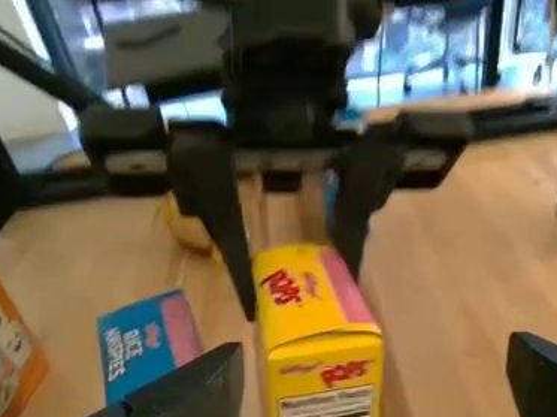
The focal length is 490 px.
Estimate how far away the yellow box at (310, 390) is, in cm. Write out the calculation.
Real size ≈ 4.5 cm
Opposite edges: (264, 394), (381, 386)
Apparent size = sqrt((381 - 264)^2 + (394 - 386)^2) = 117 px
Depth = focal length * real size / apparent size = 490 * 4.5 / 117 = 18.8 cm
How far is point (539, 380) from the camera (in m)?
0.091
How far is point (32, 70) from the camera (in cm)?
52.1
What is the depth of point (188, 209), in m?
0.244
